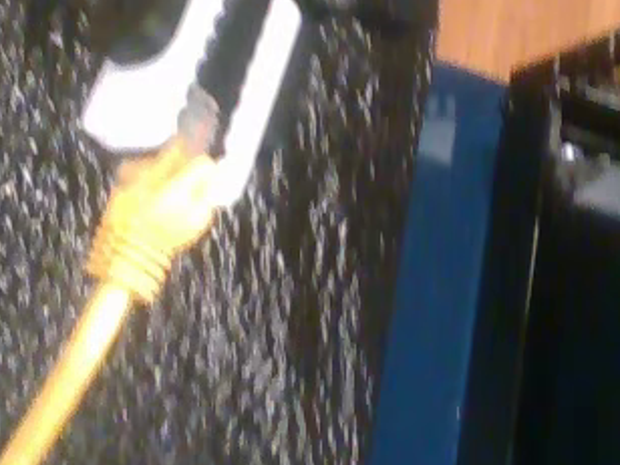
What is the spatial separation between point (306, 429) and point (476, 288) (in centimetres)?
14.9

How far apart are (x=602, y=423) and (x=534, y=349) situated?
0.196 feet

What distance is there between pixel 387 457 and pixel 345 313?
9.6 cm

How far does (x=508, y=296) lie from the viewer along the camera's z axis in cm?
65.9

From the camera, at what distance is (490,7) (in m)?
1.55

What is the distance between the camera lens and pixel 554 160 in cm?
65.9

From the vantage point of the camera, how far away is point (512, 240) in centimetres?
66.8

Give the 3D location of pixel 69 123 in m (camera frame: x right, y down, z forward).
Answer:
(-0.105, -0.047, 0.532)

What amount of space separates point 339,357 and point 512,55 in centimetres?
104.4

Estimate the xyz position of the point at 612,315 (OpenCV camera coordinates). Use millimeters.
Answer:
(156, 42, 636)

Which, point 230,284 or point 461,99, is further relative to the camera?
point 461,99

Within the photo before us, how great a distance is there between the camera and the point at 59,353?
53.2 cm

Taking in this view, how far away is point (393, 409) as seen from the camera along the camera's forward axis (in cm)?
65.0

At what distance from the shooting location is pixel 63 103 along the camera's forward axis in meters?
0.53

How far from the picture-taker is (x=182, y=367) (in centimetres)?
55.8

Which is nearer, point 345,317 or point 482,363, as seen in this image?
point 345,317

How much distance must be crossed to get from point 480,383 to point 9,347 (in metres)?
0.26

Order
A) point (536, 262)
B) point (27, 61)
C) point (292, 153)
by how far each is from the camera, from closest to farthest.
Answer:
point (27, 61) → point (292, 153) → point (536, 262)

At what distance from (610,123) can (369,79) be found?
156mm

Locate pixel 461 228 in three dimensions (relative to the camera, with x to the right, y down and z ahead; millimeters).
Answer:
(85, -2, 684)

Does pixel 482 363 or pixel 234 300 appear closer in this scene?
pixel 234 300

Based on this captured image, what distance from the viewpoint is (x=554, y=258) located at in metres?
0.65

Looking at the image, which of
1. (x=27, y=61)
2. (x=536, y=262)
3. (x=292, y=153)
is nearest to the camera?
(x=27, y=61)
